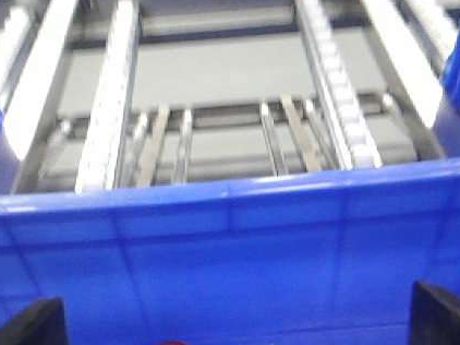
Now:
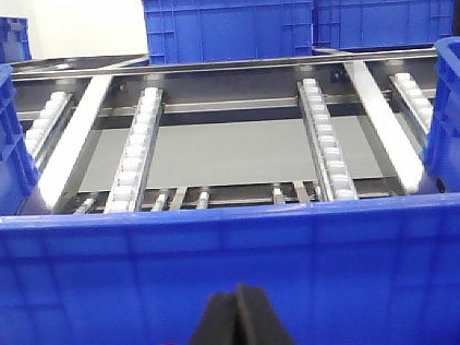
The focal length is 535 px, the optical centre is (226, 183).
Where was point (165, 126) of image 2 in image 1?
[144, 44]
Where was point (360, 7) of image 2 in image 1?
out of view
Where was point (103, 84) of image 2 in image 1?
[69, 2]
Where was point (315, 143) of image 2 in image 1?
[317, 66]
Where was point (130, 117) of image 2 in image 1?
[104, 38]
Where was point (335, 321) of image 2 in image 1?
[361, 297]
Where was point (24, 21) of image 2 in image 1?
out of view
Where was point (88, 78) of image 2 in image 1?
out of view
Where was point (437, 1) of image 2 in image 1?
out of view
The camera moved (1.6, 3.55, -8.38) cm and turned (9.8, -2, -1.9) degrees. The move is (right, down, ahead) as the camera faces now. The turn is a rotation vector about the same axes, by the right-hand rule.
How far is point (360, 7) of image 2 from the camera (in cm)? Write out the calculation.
Same point in image 1: out of view, so can't triangulate
Estimated depth ≈ 169.6 cm
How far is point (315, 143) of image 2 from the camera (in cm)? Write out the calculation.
Same point in image 1: (317, 66)
Lens distortion: small
Without the rotation = (317, 66) rotated by (-9.8, 2, 1.9) degrees = (336, 162)
Disparity in x = 336 - 315 = 21 px
Pixels from centre = 336 - 226 = 110 px
Depth = (focal length * move right - pixels from centre * move ahead) / disparity = (535 * 1.6 - 110 * (-8.38)) / 21 = (856 - (-921.8)) / 21 = 1777.8 / 21 = 84.7 cm
